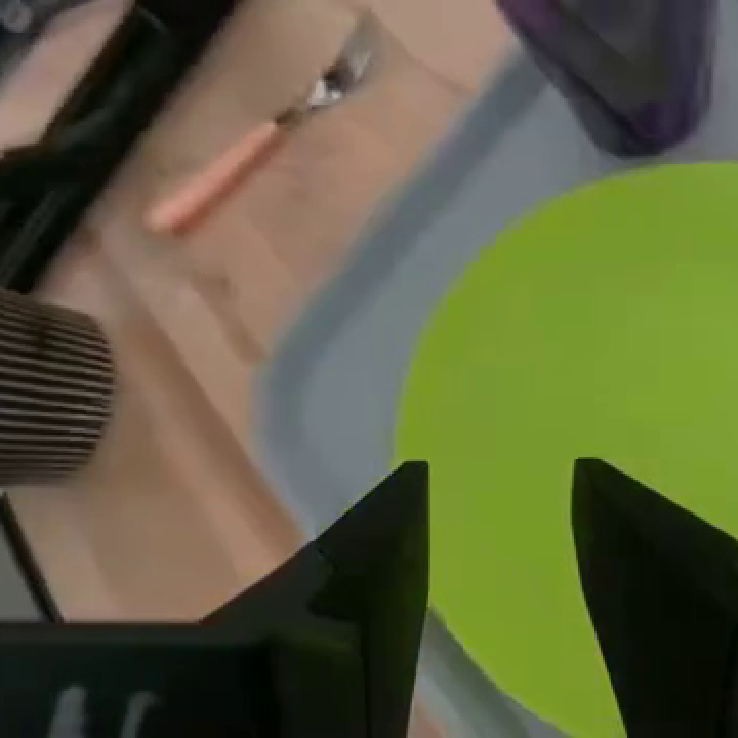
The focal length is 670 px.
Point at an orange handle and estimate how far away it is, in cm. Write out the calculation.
Location: (177, 214)
Edge pixels: (155, 230), (284, 130)
Size in the image = √((284 - 155)² + (230 - 130)²) = 163 px
True size ≈ 10.9 cm
Depth = focal length · true size / size in the image = 670 · 10.9 / 163 = 44.8 cm
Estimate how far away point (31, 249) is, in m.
0.489
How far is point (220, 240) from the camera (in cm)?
42.6
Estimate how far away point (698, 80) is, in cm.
28.8
